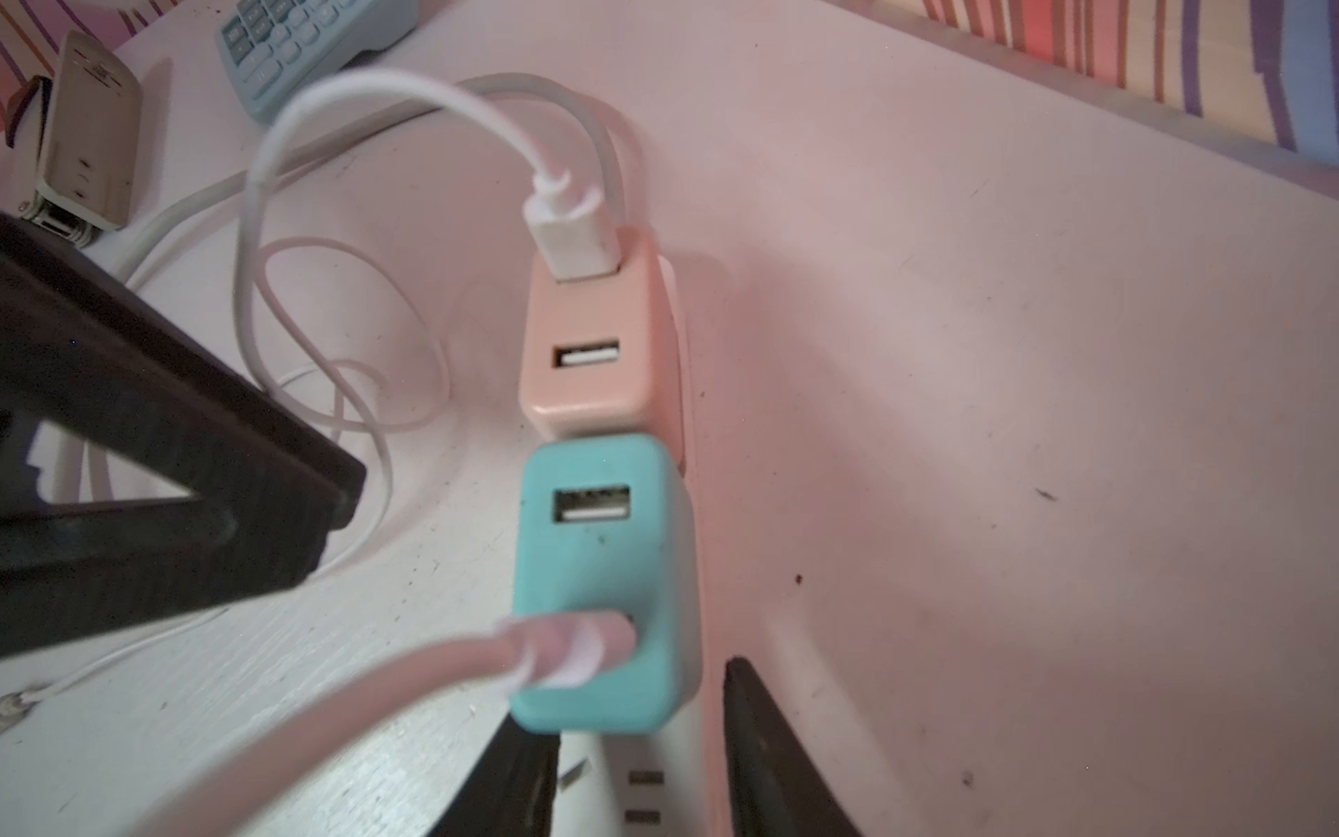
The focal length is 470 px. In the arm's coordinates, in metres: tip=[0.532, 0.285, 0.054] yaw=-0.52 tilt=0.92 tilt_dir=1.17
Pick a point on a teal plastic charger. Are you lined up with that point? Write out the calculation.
Teal plastic charger: pixel (602, 578)
Going straight down, the gripper lands at: (650, 685)
Gap right in the picture ≈ -0.003 m
Gap up in the picture ≈ 0.016 m
Picture right, in the arm's axes = (cos(yaw), sin(yaw)) = (cos(-0.52), sin(-0.52)) = (0.868, -0.497)
Picture up, in the arm's axes = (-sin(yaw), cos(yaw)) = (0.497, 0.868)
Move = gap right × picture right + gap up × picture up = -0.003 × (0.868, -0.497) + 0.016 × (0.497, 0.868) = (0.005, 0.015) m
Target = tip + move = (0.532, 0.285) + (0.005, 0.015) = (0.537, 0.300) m
Distance to move = √(0.005² + 0.015²) = 0.016 m
Lined up (within 0.02 m)? 0.016 < 0.02, so yes
